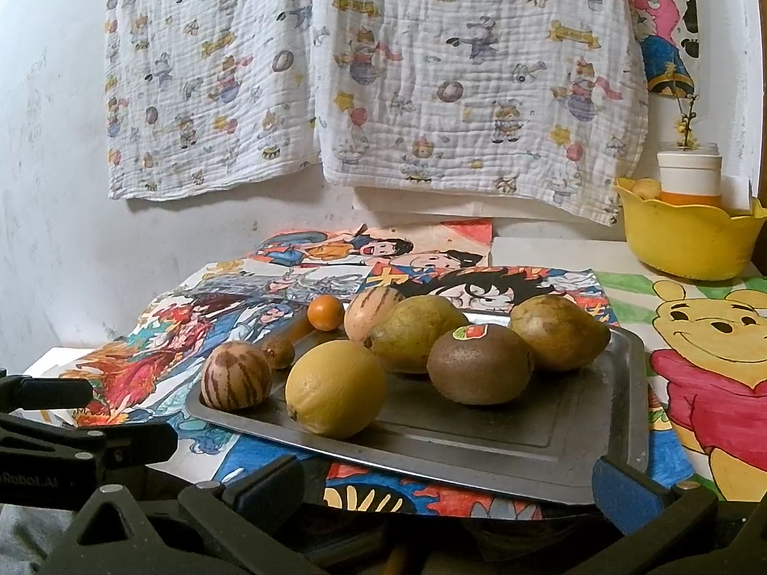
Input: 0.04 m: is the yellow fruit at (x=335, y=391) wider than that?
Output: yes
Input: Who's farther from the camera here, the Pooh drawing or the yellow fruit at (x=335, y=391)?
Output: the Pooh drawing
